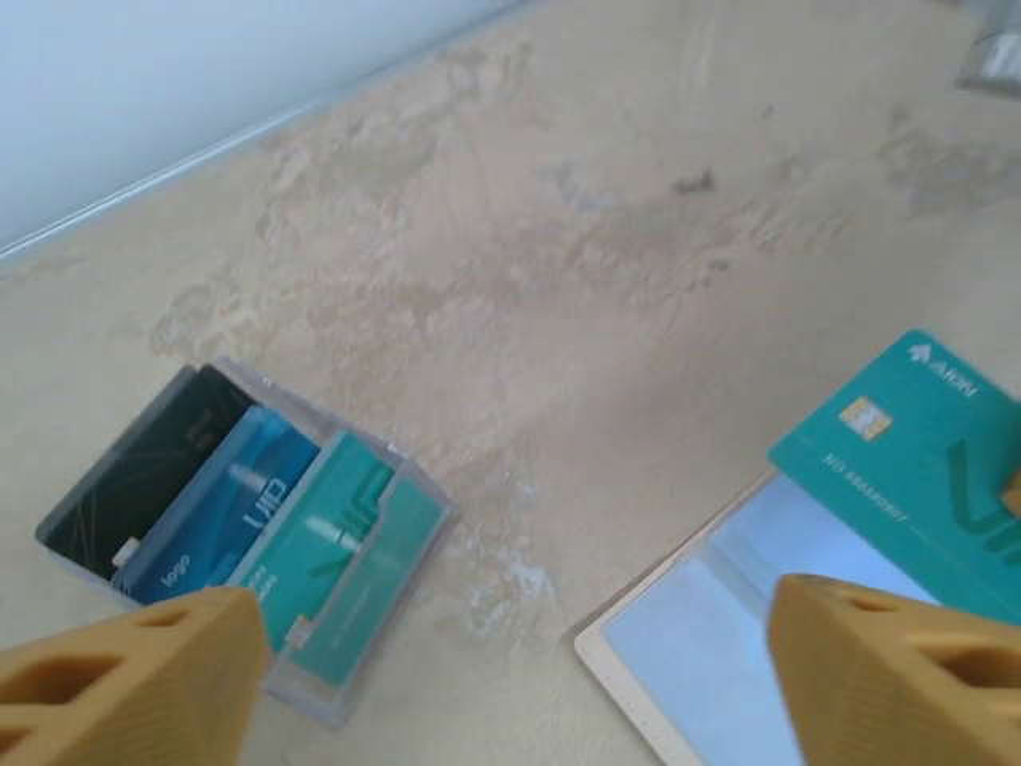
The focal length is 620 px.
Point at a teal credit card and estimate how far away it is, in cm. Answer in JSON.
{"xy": [910, 454], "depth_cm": 16.3}
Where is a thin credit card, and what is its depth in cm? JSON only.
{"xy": [193, 549], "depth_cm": 24.0}
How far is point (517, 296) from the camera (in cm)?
37.3
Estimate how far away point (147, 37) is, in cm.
48.6
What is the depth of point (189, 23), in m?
0.50
